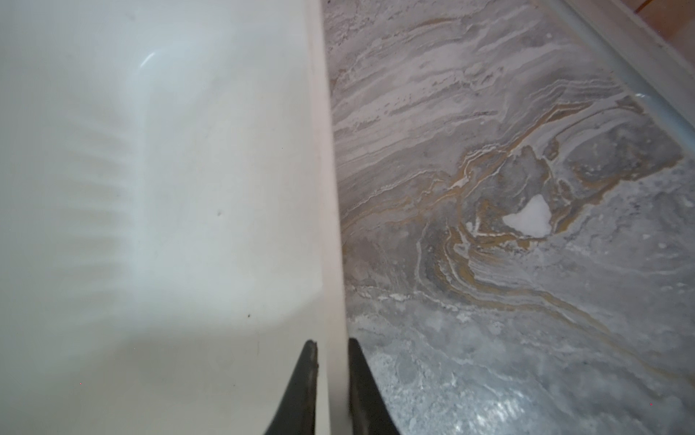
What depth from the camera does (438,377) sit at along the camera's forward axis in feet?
0.42

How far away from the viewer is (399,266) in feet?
0.44

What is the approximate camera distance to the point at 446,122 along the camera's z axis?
138 mm

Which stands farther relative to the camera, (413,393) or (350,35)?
(350,35)

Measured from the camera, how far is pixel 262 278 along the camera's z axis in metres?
0.14

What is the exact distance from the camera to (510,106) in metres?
0.13

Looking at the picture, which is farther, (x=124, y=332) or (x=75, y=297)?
(x=124, y=332)

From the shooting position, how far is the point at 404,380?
130mm

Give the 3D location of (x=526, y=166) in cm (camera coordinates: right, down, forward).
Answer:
(9.2, -2.5, 13.1)

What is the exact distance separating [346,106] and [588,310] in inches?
6.16

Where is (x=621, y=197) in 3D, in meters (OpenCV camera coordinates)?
(0.131, -0.009, 0.124)

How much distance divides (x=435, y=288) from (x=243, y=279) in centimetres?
10.7

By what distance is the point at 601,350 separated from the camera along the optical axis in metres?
0.12

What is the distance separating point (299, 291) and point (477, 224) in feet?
0.34

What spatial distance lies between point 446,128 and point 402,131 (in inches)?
0.93

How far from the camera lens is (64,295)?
0.382ft

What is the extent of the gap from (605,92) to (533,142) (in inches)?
1.56

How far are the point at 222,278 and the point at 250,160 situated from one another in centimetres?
6.7

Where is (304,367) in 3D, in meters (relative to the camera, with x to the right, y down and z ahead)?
(-0.014, 0.044, 0.077)

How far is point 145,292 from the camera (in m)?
0.14

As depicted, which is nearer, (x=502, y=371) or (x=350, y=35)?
(x=502, y=371)
